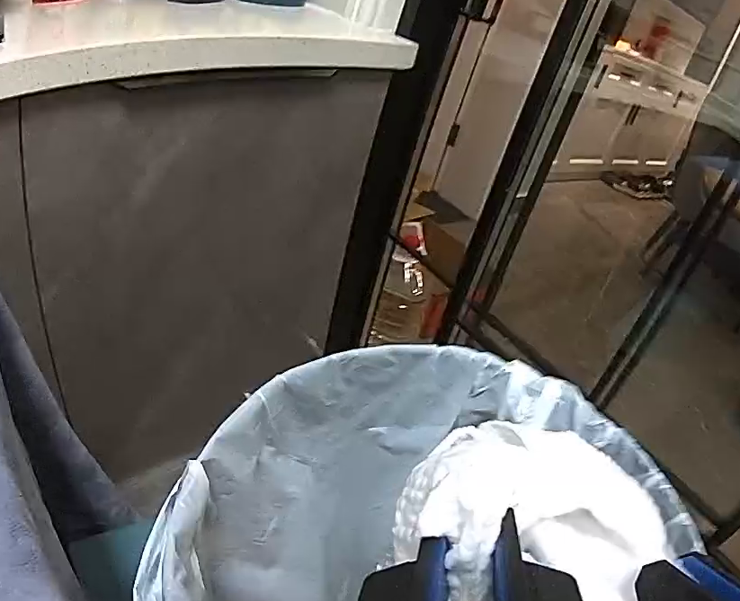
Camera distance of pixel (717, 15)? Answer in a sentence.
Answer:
Pixel (717, 15) lies at roughly 46.7 cm from the camera.
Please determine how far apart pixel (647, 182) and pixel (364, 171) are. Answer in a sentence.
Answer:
In the real scene, pixel (647, 182) and pixel (364, 171) are separated by 43.2 cm, point to point.
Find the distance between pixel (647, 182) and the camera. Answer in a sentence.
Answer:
The estimated depth of pixel (647, 182) from the camera is 58.8 cm.
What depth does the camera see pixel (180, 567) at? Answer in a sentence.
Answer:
The z-distance from the camera to pixel (180, 567) is 17.0 cm.
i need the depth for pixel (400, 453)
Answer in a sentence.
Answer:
The z-distance from the camera to pixel (400, 453) is 31.1 cm.
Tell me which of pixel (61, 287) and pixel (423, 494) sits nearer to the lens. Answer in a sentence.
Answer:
Of pixel (423, 494) and pixel (61, 287), the one nearer the lens is pixel (423, 494).
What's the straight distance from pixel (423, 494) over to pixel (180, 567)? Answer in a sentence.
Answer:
In the real scene, pixel (423, 494) and pixel (180, 567) are separated by 9.9 cm, point to point.
